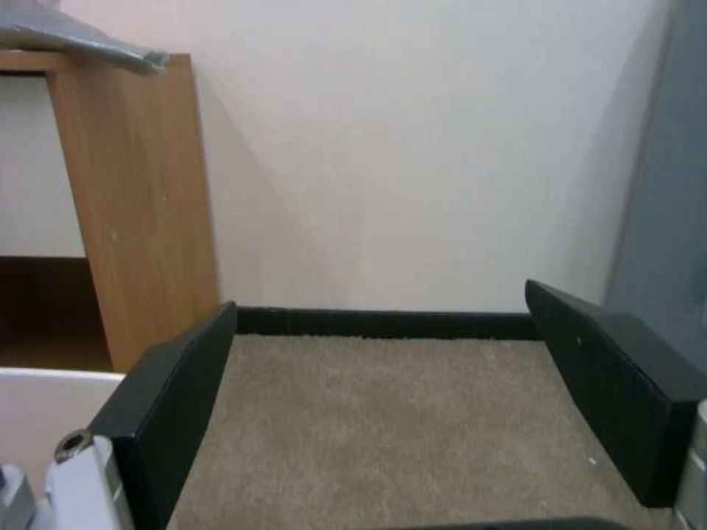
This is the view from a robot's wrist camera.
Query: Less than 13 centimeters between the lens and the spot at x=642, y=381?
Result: Yep
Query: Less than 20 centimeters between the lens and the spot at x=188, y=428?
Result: Yep
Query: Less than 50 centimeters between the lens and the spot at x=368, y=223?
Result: Nope
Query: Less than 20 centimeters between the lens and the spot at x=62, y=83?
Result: Nope
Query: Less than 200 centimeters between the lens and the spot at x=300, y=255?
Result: Yep
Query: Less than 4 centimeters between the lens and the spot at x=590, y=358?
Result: Nope
